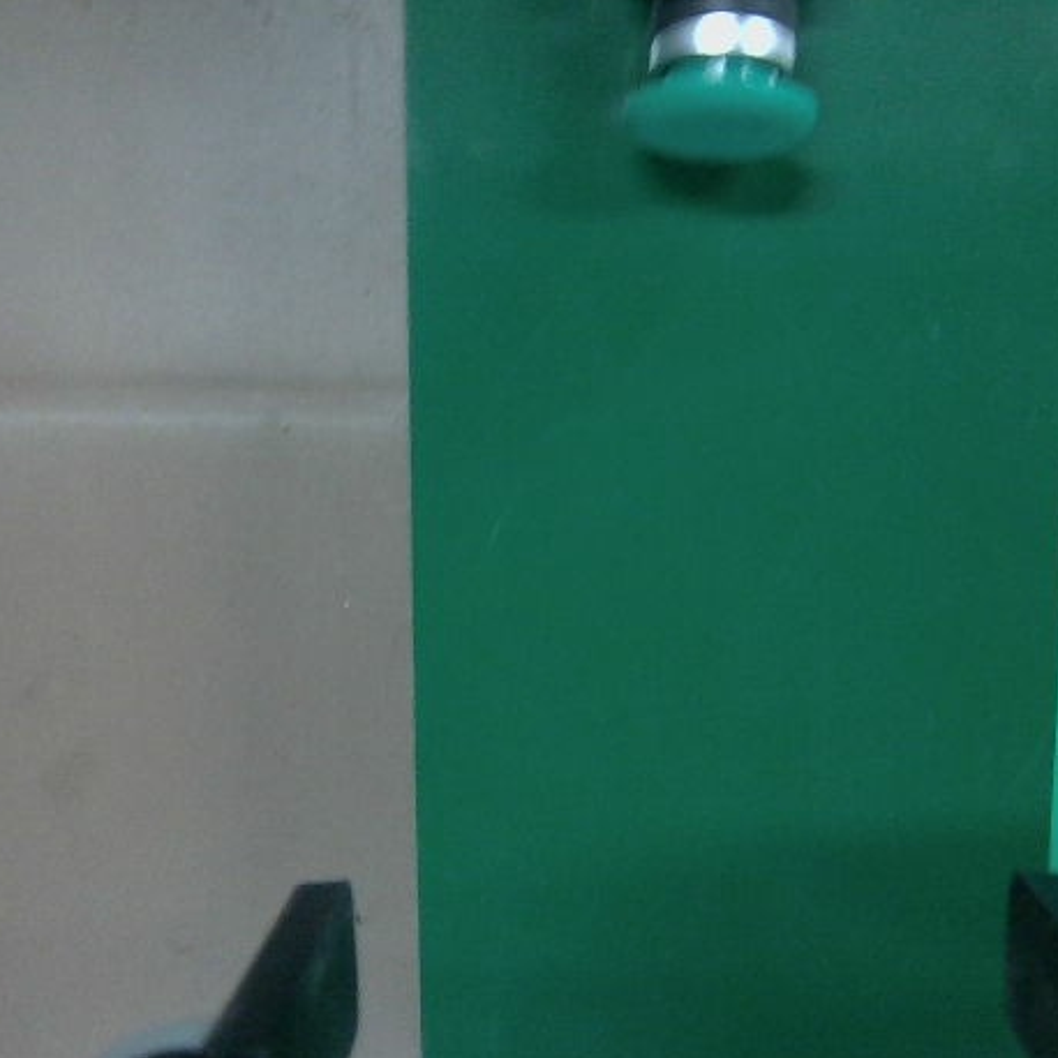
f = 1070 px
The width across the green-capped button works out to 2.3 cm.
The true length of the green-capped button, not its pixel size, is 4.0 cm.
